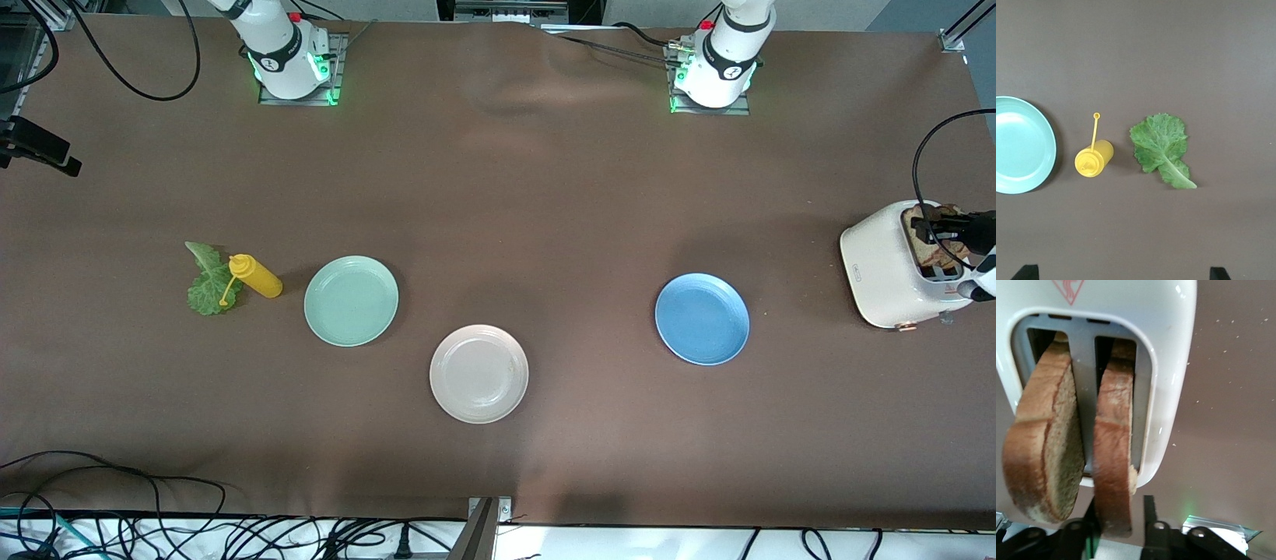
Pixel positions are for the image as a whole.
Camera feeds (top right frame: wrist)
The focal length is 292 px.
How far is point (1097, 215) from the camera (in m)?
0.640
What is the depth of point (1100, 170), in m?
0.479
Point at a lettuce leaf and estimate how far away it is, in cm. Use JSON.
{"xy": [1161, 148], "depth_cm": 59.0}
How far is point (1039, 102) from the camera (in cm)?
59.4
